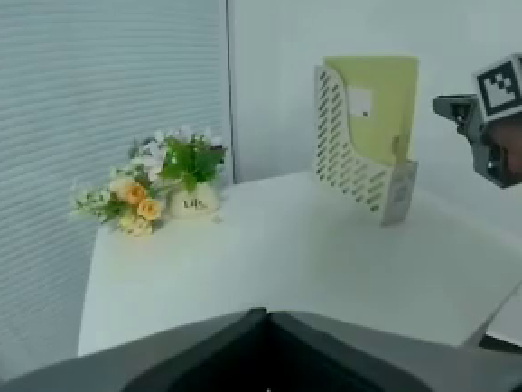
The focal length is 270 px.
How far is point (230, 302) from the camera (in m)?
0.364
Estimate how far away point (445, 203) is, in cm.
60.7
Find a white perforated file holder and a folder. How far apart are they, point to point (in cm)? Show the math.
White perforated file holder: pixel (383, 190), depth ≈ 51.5 cm
Folder: pixel (380, 85), depth ≈ 49.6 cm
Gap across the image ≈ 20.6 cm
Depth gap = 51.5 − 49.6 = 1.9 cm
Distance = √(gap across the image² + depth gap²) = √(20.6² + 1.9²) = 20.7 cm
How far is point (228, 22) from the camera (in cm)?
88.8
